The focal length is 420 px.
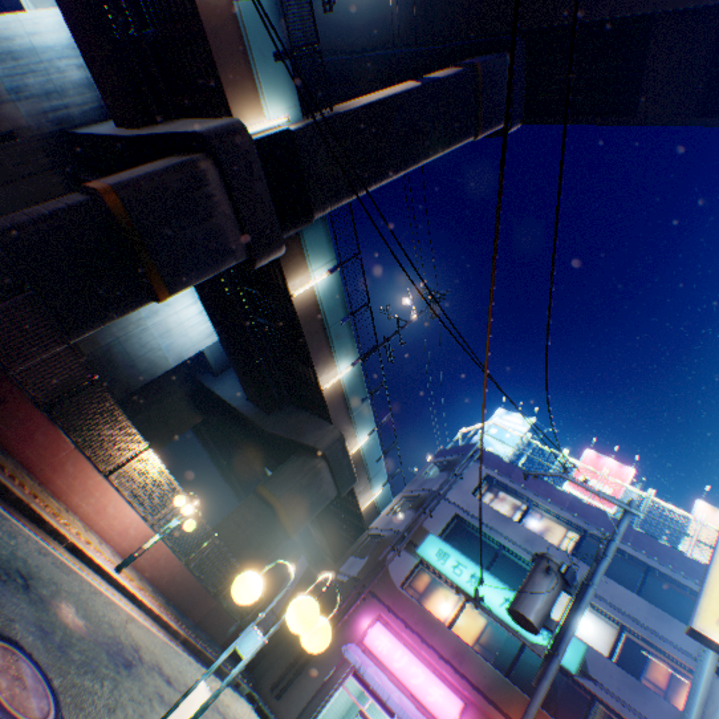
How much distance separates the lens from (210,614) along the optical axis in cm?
1640

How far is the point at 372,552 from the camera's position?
71.0 ft

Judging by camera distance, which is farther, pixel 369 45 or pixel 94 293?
pixel 369 45

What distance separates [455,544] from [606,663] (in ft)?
24.5

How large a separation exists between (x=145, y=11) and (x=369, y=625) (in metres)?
24.1

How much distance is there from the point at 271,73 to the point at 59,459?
1236 cm

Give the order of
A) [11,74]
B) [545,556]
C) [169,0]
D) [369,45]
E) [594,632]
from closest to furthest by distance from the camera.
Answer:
[545,556] < [169,0] < [11,74] < [594,632] < [369,45]

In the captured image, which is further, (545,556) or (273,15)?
(273,15)

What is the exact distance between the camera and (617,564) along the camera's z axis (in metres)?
19.1

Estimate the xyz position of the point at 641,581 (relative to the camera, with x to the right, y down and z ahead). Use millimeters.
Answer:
(12289, 9665, 17916)

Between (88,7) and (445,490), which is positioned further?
(445,490)

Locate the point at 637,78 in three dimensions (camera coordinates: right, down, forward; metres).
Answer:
(12.55, -12.63, 18.30)

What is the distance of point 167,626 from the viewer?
12.2 m

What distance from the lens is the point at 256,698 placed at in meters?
16.1

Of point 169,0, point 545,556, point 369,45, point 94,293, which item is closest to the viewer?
point 545,556

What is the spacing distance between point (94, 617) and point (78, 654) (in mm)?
1926

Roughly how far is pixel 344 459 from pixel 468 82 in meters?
18.7

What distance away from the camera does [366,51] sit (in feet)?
88.8

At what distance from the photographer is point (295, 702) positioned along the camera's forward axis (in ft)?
56.4

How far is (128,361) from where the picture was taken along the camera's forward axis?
872 inches

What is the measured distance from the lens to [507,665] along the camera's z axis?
17.1 m

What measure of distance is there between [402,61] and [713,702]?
2822cm

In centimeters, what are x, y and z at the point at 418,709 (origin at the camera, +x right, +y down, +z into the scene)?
(235, 1363, 1661)
